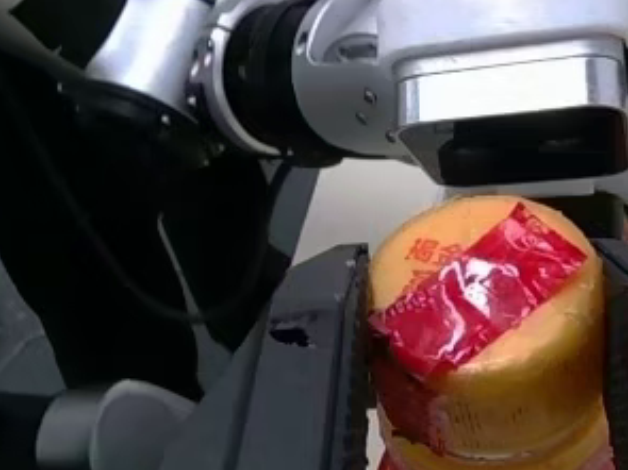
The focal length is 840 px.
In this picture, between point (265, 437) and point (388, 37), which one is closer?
point (265, 437)

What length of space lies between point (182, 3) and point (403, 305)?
0.261 m

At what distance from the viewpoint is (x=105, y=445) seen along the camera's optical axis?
0.426m

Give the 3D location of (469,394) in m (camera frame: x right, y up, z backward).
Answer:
(0.016, -0.017, -0.087)

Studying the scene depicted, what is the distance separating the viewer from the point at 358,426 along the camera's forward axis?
0.076 metres

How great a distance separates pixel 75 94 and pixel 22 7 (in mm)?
37

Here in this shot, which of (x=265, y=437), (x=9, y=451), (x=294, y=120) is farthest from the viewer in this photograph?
(x=9, y=451)

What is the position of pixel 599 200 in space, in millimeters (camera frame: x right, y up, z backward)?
(59, 7, -167)

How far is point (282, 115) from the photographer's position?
308 millimetres

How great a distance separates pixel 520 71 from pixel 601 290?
5.4cm

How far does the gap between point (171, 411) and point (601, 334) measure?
15.79 inches

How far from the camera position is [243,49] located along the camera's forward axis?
31.4 centimetres

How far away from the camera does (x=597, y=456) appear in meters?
0.098

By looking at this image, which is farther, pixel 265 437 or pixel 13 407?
pixel 13 407

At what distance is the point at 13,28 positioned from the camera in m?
0.313

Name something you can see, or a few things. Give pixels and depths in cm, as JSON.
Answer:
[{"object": "yellow cap", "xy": [486, 324], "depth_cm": 8.8}]

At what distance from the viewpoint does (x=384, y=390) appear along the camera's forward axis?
95mm

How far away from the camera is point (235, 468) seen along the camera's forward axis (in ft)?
0.217
